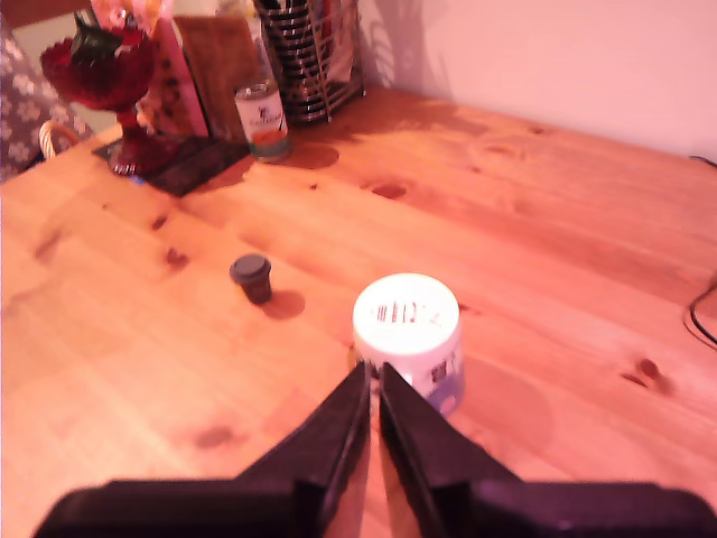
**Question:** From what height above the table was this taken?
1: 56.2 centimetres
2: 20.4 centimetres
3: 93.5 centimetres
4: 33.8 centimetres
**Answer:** 4

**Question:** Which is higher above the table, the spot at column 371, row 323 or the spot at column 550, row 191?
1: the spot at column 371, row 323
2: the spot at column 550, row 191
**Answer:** 1

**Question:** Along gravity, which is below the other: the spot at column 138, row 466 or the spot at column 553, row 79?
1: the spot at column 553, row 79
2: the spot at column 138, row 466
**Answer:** 2

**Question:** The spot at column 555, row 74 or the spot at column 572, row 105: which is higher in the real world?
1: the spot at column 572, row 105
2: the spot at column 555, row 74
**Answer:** 2

